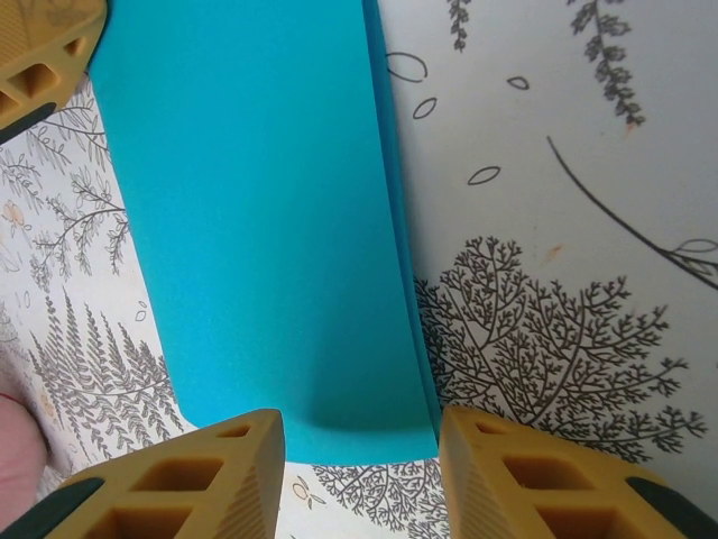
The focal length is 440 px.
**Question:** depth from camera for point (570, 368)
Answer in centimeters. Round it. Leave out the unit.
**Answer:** 7

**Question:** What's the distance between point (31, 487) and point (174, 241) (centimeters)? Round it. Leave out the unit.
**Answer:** 25

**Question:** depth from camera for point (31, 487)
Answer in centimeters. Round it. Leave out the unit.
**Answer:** 27

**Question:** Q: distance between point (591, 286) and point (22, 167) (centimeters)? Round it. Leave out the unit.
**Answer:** 21

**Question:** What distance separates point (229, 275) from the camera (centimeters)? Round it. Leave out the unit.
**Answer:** 12

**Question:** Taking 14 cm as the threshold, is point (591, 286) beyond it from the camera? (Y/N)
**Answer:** N

